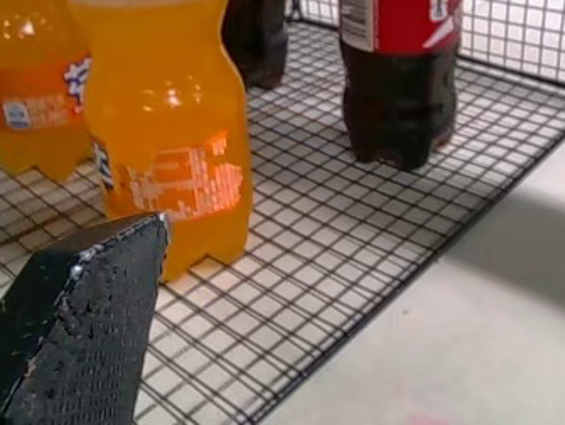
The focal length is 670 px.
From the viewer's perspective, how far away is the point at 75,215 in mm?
330

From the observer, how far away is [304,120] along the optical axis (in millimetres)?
395

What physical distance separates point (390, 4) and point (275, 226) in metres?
0.11

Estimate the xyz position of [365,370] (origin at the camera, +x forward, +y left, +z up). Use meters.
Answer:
(0.242, -0.030, -0.057)

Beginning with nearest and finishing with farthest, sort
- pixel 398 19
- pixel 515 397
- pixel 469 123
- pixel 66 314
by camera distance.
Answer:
1. pixel 66 314
2. pixel 515 397
3. pixel 398 19
4. pixel 469 123

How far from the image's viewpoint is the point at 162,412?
235 millimetres

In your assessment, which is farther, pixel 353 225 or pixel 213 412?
pixel 353 225

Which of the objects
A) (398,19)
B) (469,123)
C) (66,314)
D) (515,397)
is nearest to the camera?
(66,314)

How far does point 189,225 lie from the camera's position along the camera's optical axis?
0.857 feet

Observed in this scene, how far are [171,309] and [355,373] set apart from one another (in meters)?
0.08

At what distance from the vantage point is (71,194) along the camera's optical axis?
1.133 ft

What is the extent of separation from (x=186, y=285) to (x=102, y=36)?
109mm

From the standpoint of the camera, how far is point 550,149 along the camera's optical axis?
0.35 metres

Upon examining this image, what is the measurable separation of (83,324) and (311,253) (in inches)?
8.93

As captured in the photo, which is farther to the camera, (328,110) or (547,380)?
(328,110)

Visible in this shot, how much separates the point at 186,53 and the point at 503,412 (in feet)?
0.54

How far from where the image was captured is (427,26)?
0.29m

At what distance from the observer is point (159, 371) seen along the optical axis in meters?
0.25

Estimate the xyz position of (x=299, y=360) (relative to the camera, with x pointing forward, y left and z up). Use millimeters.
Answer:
(249, -7, -54)

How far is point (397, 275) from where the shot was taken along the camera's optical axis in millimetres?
281

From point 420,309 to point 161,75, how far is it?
0.436 ft

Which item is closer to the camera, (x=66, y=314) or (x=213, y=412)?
(x=66, y=314)

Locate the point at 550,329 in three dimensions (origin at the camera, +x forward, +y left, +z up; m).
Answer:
(0.250, -0.103, -0.045)
